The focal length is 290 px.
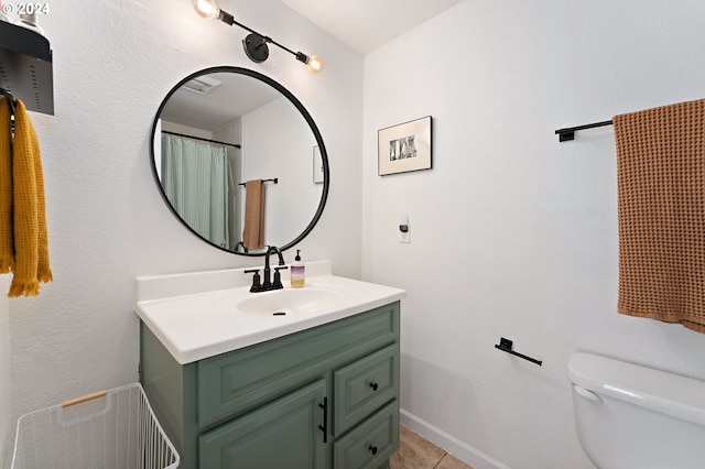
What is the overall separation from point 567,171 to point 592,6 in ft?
1.98

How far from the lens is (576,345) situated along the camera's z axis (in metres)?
1.13

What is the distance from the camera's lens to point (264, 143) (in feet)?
4.76

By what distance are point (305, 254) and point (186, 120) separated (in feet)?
2.71

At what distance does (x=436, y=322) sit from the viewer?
1562 millimetres

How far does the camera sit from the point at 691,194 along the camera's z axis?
85 cm

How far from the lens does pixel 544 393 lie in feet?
3.98

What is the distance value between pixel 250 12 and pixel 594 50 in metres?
1.43

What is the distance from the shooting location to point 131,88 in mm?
1061

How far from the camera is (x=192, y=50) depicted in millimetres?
1197

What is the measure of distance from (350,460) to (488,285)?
921 millimetres

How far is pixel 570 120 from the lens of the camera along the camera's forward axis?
1.14 m

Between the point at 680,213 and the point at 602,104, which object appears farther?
the point at 602,104

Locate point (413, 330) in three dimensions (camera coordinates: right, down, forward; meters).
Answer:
(0.35, 0.55, 1.67)

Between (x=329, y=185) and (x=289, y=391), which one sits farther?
(x=329, y=185)

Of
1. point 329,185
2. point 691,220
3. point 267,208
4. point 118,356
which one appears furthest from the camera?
point 329,185

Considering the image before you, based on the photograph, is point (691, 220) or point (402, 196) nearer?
point (691, 220)

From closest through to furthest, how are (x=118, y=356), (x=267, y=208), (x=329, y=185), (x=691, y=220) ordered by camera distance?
(x=691, y=220) → (x=118, y=356) → (x=267, y=208) → (x=329, y=185)

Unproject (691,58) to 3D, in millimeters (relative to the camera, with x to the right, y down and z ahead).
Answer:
(1063, -551, 925)

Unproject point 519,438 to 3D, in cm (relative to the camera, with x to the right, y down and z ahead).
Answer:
(73, 89, 128)

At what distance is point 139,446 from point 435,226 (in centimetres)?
154

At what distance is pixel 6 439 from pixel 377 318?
1.17 metres

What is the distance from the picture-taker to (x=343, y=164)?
1787mm
